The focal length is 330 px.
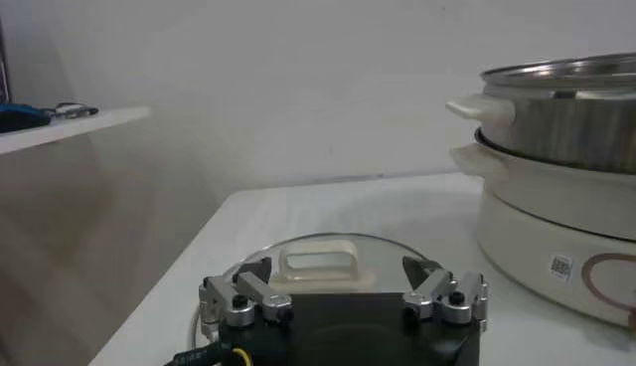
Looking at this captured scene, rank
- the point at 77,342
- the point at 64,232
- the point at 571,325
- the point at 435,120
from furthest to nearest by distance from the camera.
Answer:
the point at 77,342 > the point at 64,232 > the point at 435,120 > the point at 571,325

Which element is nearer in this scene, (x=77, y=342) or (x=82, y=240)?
(x=82, y=240)

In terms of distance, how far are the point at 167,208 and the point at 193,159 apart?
0.506ft

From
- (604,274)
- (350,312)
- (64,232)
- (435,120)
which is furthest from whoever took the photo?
(64,232)

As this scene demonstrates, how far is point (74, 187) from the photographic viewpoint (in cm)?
83.0

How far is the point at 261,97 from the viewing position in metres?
0.711

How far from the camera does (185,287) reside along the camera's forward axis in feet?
1.426

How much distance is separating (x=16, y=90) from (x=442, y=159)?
0.988m

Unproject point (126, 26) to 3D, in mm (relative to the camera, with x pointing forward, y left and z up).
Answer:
(687, 405, 342)

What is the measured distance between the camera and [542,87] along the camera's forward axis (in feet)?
0.919

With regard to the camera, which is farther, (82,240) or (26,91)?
(82,240)

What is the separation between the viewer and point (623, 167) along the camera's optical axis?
0.806ft

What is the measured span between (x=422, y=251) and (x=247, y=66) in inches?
20.17

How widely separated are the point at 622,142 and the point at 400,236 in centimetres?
29.0

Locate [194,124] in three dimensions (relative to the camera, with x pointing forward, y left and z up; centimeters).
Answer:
(74.5, 28.2, 14.5)

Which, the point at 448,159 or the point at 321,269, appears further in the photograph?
the point at 448,159

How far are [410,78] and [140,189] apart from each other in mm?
687

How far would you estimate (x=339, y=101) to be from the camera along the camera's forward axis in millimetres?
698

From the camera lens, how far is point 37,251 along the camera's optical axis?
90.9 cm

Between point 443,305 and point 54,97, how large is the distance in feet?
3.089

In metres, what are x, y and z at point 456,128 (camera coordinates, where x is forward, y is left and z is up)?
(0.692, -0.293, 0.126)

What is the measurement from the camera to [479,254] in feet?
1.385

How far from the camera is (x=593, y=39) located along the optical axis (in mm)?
613
